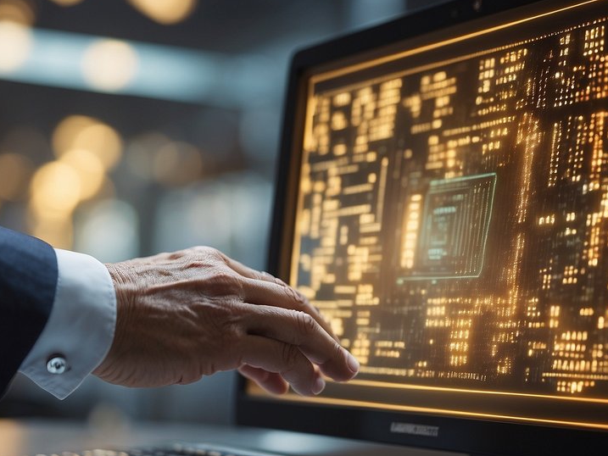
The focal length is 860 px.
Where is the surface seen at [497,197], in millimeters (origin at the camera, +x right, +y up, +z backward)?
(152, 24, -695)

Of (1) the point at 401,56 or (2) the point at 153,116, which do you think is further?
(2) the point at 153,116

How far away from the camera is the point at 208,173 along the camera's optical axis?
499 centimetres

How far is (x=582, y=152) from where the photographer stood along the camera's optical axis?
2.13 ft

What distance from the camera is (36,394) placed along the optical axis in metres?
4.29

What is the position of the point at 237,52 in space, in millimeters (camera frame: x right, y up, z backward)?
(-363, 942, -4679)

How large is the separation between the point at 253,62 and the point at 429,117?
13.2 ft

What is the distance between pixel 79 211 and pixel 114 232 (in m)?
0.32

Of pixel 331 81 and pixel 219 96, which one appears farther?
pixel 219 96

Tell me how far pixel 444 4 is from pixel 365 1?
3.25 m

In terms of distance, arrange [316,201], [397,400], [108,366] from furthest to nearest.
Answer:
[316,201] > [397,400] > [108,366]

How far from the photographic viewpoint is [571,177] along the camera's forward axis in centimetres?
65

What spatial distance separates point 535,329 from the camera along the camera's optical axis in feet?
2.14

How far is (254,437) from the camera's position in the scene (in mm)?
1146

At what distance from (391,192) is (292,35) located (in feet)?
12.3

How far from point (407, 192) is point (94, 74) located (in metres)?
4.47

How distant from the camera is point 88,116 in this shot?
520 centimetres

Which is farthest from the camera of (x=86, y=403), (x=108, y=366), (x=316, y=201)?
(x=86, y=403)

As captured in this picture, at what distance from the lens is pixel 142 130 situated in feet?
17.5

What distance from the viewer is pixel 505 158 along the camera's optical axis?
0.70 metres

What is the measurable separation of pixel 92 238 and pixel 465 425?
5107mm

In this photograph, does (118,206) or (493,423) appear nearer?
(493,423)

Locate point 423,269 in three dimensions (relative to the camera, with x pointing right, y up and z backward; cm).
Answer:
(10, -4, -74)
